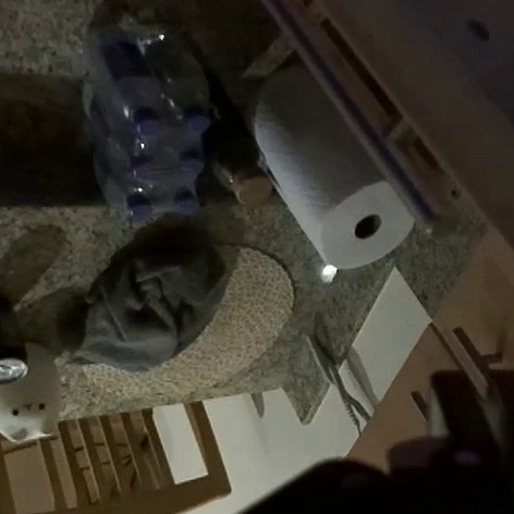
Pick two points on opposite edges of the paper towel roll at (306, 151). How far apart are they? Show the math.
Physical size ≈ 30.5 cm
Edges: (261, 87), (383, 257)
Size in pixels = √((383 − 261)² + (257 − 87)²) = 209 px
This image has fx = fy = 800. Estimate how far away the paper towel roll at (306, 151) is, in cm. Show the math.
Distance from the camera = focal length × physical size ÷ size in pixels = 800 × 30.5 ÷ 209 = 116.7 cm
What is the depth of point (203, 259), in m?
1.160
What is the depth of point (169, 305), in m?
1.174
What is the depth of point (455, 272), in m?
1.159
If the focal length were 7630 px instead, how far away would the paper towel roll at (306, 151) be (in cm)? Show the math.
Distance from the camera = focal length × physical size ÷ size in pixels = 7630 × 30.5 ÷ 209 = 1113.5 cm
